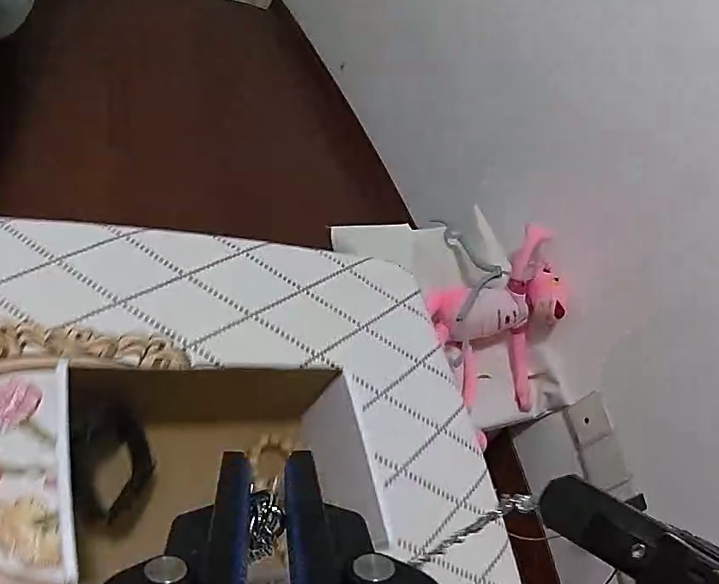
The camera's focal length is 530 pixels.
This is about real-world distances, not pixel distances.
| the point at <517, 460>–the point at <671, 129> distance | 69 centimeters. |
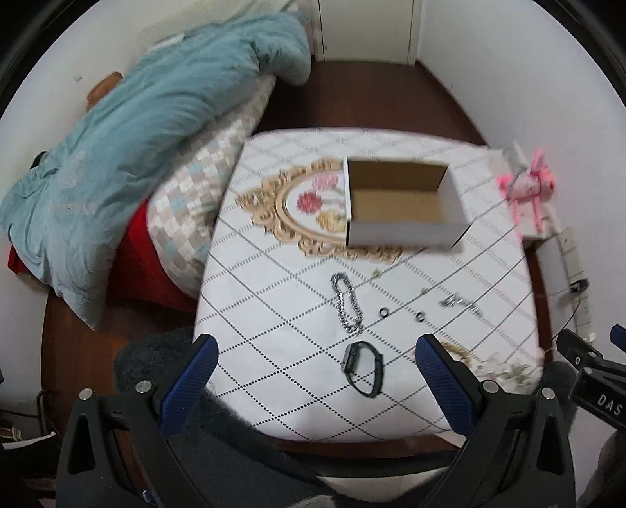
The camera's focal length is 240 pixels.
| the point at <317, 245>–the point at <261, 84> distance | 68 centimeters. |
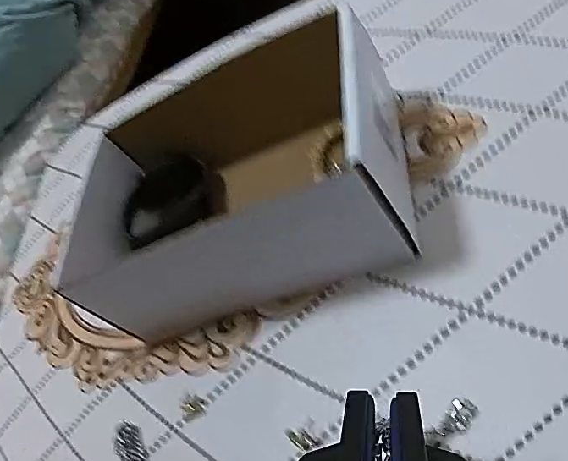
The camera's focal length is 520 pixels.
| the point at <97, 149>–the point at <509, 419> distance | 28 centimeters. |
